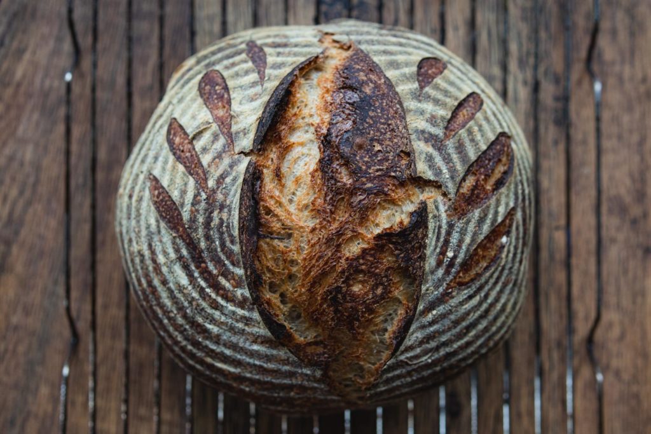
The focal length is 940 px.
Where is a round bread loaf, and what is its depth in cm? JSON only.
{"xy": [327, 216], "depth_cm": 48.3}
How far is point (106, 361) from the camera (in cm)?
62.4
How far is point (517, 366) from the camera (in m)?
0.629
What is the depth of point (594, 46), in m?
0.635
